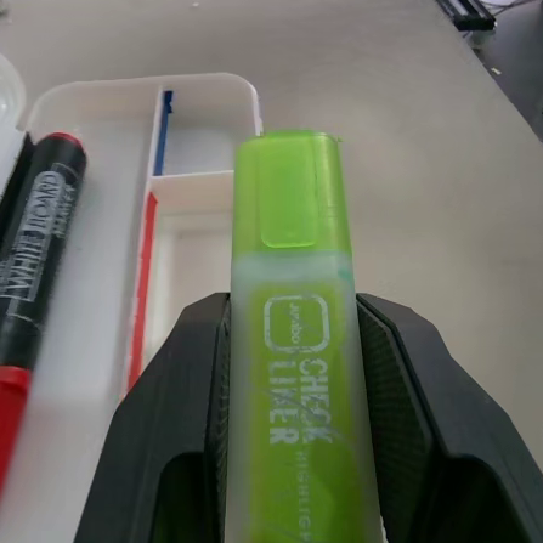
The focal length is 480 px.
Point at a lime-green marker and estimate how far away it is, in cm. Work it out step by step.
Pixel: (297, 352)
Endpoints: (231, 350), (360, 350)
Size in pixels = 360 − 231 = 129 px
Actual size ≈ 2.3 cm
Depth = focal length × actual size ÷ size in pixels = 480 × 2.3 ÷ 129 = 8.6 cm
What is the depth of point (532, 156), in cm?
18.1
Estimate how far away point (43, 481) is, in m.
0.112
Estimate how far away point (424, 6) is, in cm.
25.9
